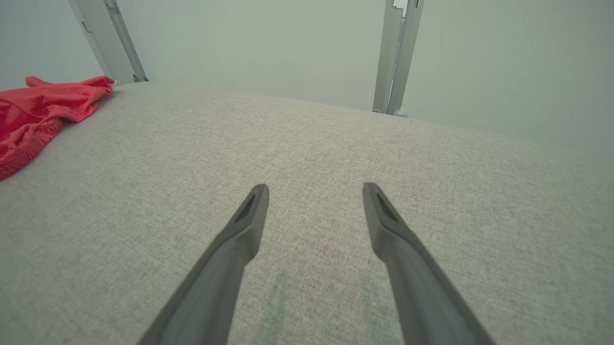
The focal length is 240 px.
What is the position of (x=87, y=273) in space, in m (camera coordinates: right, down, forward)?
(-0.142, 0.066, 0.147)

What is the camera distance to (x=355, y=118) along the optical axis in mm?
309

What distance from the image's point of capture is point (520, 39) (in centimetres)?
42.9

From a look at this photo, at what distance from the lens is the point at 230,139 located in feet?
0.852

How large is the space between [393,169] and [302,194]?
84 mm

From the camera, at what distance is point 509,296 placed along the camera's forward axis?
0.123 meters

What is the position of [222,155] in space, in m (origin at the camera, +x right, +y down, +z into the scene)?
(-0.084, -0.017, 0.237)

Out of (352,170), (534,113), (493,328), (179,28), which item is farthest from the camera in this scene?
(179,28)

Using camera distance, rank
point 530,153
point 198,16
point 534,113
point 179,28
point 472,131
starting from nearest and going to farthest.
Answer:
point 530,153
point 472,131
point 534,113
point 198,16
point 179,28

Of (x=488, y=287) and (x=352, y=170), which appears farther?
(x=352, y=170)

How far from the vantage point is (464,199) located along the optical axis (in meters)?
0.179

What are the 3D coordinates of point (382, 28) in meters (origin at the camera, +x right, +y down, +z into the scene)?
(0.169, -0.319, 0.517)

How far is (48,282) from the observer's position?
0.144 meters

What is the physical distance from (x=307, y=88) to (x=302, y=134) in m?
0.464

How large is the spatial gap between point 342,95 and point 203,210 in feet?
1.825

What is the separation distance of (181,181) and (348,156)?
0.506 ft

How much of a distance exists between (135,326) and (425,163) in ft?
0.790

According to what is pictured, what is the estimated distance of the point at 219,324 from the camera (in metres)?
0.059

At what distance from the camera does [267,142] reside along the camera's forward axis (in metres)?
0.253

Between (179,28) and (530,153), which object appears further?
(179,28)

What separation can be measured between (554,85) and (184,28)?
987mm

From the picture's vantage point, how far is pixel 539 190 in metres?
0.186

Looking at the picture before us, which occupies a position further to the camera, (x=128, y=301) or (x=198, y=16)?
(x=198, y=16)
